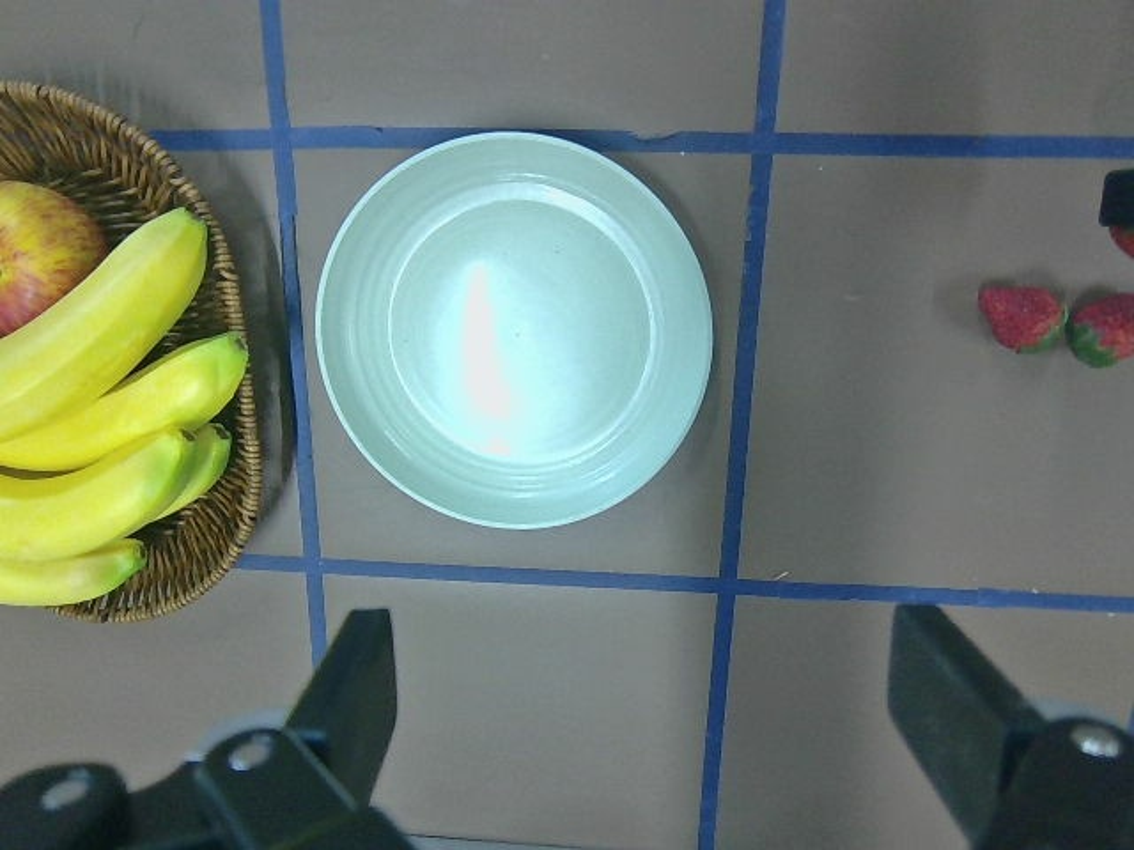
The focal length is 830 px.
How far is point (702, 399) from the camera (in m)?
0.435
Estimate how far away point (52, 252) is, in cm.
37.3
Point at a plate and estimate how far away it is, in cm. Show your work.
Position in the image: (514, 323)
Edge pixels: (316, 331), (711, 331)
Apparent size = 711 - 316 = 395 px
Actual size ≈ 19.7 cm
Depth = focal length × actual size / apparent size = 830 × 19.7 / 395 = 41.4 cm
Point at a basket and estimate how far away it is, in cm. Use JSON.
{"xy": [64, 142], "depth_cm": 40.6}
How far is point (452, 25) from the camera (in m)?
0.395
